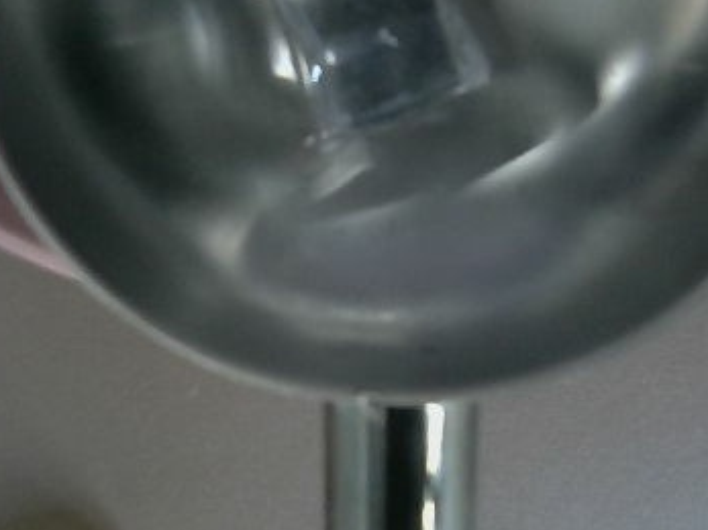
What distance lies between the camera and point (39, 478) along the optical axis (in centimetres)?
22.4

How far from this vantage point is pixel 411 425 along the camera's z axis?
0.342ft

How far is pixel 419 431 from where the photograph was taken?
104 millimetres

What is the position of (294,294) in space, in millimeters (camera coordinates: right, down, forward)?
(-8, 4, 120)

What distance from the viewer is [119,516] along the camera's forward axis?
22.9 centimetres

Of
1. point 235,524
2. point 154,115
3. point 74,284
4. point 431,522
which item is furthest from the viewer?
point 235,524

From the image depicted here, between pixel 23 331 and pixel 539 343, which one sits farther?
pixel 23 331

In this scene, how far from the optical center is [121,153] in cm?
12.1

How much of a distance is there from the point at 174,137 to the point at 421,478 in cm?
5.5

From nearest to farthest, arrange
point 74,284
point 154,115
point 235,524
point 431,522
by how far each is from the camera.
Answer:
point 431,522
point 154,115
point 74,284
point 235,524

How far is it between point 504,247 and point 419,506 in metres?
0.04

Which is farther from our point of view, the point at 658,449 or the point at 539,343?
the point at 658,449

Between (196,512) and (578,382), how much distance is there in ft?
0.32

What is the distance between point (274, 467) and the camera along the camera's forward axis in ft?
0.74

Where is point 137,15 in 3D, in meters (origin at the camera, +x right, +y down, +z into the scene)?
(-0.028, -0.033, 0.125)

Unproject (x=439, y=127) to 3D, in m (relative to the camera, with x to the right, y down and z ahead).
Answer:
(0.011, -0.018, 0.128)

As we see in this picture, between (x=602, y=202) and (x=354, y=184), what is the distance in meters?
0.03

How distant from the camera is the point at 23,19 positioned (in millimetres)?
117

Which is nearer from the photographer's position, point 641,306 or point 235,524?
point 641,306

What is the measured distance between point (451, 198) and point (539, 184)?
12 mm

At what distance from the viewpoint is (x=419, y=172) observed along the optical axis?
0.415ft

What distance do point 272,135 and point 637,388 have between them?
0.14 meters

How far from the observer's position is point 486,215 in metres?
0.12
